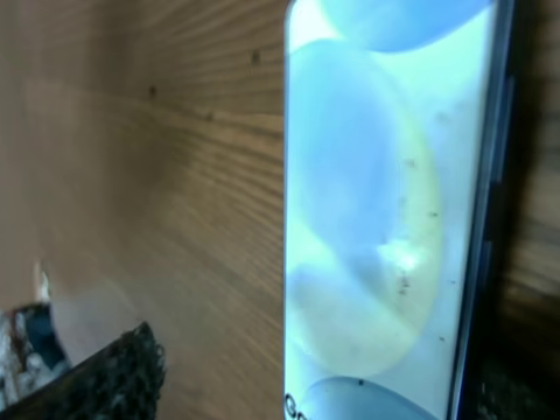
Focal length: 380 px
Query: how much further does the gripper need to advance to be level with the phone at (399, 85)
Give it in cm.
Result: 1.9 cm
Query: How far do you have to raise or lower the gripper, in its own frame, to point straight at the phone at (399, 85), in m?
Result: 0.061 m up
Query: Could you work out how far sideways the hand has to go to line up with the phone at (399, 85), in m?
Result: 0.019 m right
